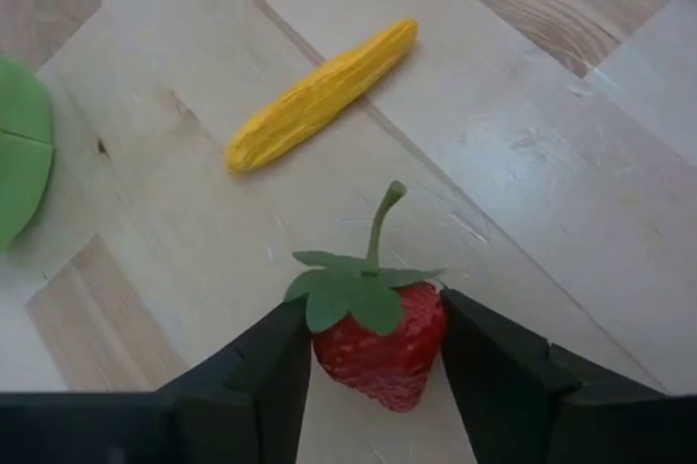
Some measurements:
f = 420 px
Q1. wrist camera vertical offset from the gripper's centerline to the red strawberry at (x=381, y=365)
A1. Down 4 mm

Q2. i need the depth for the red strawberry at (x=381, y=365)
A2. 92 mm

